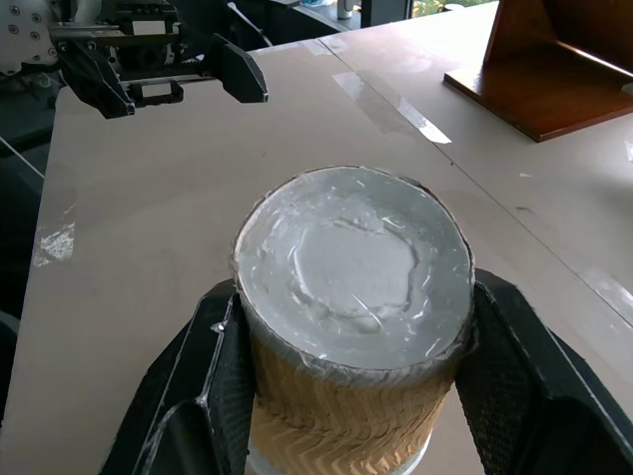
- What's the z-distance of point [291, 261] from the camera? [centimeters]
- About 8.2 cm
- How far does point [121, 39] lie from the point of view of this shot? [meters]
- About 0.228 m
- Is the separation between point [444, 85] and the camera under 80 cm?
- Yes
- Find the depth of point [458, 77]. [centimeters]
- About 49.0 cm
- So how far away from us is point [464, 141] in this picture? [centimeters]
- About 41.3 cm
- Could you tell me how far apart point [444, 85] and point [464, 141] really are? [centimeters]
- About 12.4 cm
